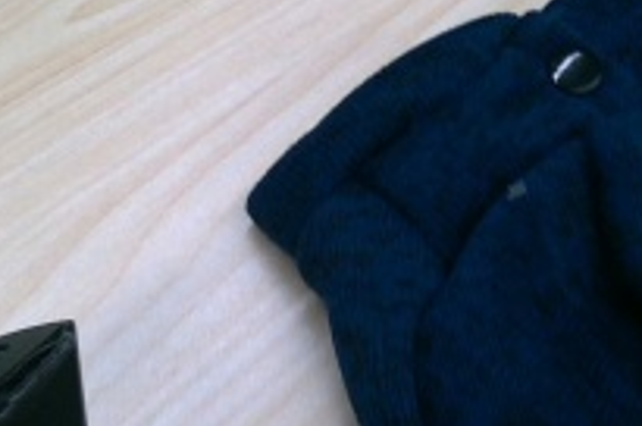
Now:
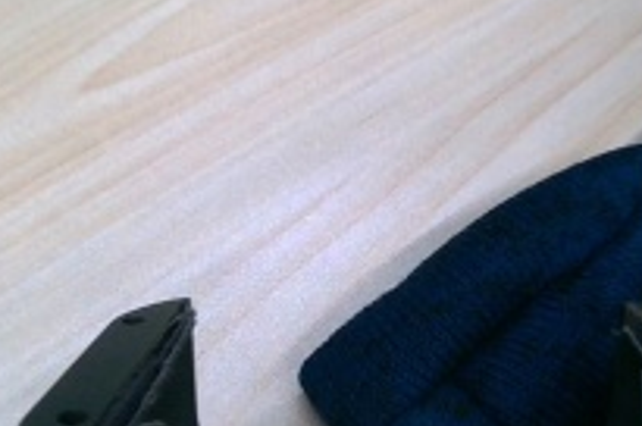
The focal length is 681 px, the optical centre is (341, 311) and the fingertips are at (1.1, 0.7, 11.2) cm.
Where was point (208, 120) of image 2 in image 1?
[170, 37]
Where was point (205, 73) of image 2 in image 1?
[166, 3]
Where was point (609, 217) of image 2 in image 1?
[472, 62]
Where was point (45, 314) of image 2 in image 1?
[49, 182]
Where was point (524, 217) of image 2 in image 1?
[407, 64]
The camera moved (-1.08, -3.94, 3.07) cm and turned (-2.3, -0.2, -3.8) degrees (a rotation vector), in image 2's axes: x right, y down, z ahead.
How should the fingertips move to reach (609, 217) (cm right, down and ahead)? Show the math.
Match in image 1: (472, 62)
Lens distortion: small
Corrected for the turn = (472, 62) rotated by (2.3, 0.2, 3.8) degrees = (494, 40)
Shift in y = 40 - 217 = -177 px
Pixels from centre = 40 - 311 = -271 px
Depth = (focal length * move down - pixels from centre * move ahead) / shift = (681 * (-3.94) - (-271) * 3.07) / (-177) = (-2683.14 - (-831.97)) / (-177) = -1851.17 / (-177) = 10.5 cm
Right of the camera = (x - centre x) * depth / focal length = (609 - 341) * 10.5 / 681 = 4.1 cm
Down from the camera = (y - centre y) * depth / focal length = (217 - 311) * 10.5 / 681 = -1.4 cm
From the fingertips = (right, down, depth) - fingertips = (4.1, -1.4, 10.5) - (1.1, 0.7, 11.2) = (3.0, -2.1, -0.7) cm
Between the fingers? no
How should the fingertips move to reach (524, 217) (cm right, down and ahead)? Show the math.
Match in image 1: (407, 64)
Lens distortion: small
Corrected for the turn = (407, 64) rotated by (2.3, 0.2, 3.8) degrees = (428, 38)
Shift in y = 38 - 217 = -179 px
Pixels from centre = 38 - 311 = -273 px
Depth = (focal length * move down - pixels from centre * move ahead) / shift = (681 * (-3.94) - (-273) * 3.07) / (-179) = (-2683.14 - (-838.11)) / (-179) = -1845.03 / (-179) = 10.3 cm
Right of the camera = (x - centre x) * depth / focal length = (524 - 341) * 10.3 / 681 = 2.8 cm
Down from the camera = (y - centre y) * depth / focal length = (217 - 311) * 10.3 / 681 = -1.4 cm
From the fingertips = (right, down, depth) - fingertips = (2.8, -1.4, 10.3) - (1.1, 0.7, 11.2) = (1.7, -2.1, -0.9) cm
Between the fingers? no
